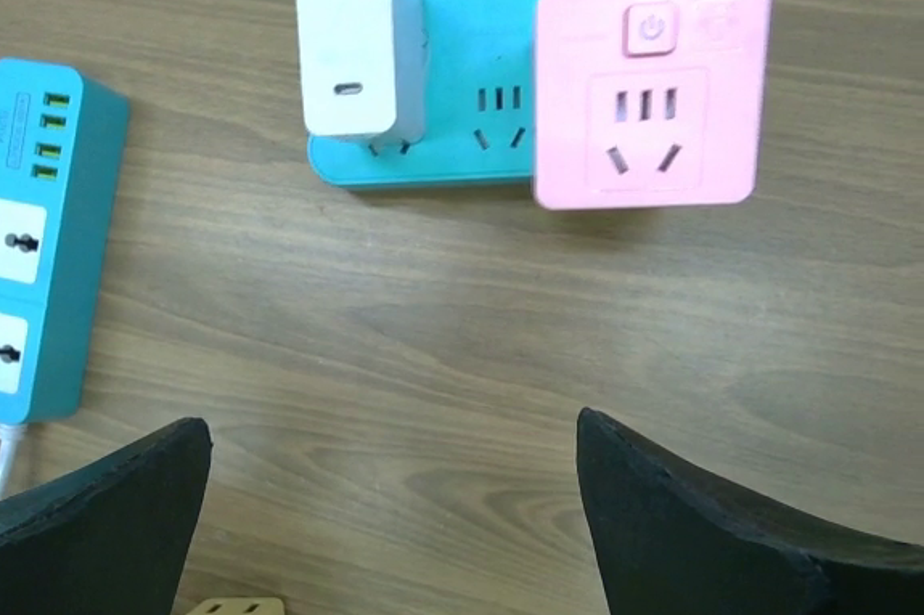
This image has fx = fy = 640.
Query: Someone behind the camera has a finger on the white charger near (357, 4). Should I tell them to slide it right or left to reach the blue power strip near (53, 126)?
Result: left
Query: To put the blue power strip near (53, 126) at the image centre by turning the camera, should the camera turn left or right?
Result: left
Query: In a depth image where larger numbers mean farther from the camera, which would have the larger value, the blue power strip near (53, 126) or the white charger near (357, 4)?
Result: the blue power strip
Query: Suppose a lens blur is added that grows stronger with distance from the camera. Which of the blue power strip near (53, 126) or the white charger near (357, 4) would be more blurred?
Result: the blue power strip
